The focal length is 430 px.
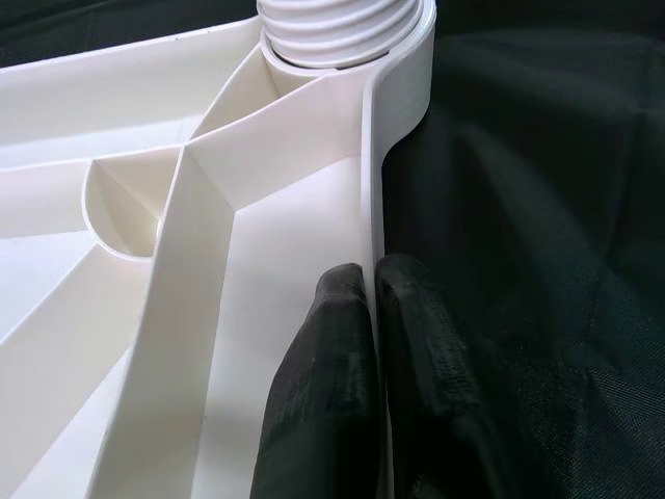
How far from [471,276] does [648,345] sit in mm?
52

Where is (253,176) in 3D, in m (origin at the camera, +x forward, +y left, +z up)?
(0.171, 0.034, 0.030)

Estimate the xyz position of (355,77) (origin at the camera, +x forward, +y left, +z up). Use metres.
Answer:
(0.144, -0.007, 0.059)

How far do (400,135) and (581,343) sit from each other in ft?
0.314

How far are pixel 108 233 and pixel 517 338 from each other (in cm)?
15.0

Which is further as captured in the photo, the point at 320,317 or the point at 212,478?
the point at 212,478

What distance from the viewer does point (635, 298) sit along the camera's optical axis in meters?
0.125

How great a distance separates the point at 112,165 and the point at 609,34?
0.220 m

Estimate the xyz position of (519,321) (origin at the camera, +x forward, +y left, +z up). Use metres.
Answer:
(0.128, -0.056, -0.022)

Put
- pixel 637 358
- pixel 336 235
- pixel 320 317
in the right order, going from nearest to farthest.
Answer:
pixel 320 317, pixel 637 358, pixel 336 235

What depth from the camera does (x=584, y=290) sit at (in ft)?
0.424

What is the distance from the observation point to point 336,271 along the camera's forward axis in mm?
91

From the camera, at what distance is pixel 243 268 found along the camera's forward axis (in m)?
0.162

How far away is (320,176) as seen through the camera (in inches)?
6.90

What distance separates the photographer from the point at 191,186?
15.7 cm

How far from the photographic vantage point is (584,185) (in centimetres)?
14.7

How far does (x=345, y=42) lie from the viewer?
13.8cm

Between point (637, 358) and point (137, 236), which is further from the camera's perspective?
point (137, 236)

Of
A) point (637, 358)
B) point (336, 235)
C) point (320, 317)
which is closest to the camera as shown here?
point (320, 317)

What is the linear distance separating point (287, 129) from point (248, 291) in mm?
63

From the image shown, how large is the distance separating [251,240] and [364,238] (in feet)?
0.246

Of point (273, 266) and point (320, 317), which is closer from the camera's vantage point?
point (320, 317)

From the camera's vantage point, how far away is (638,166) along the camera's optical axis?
14.7 cm
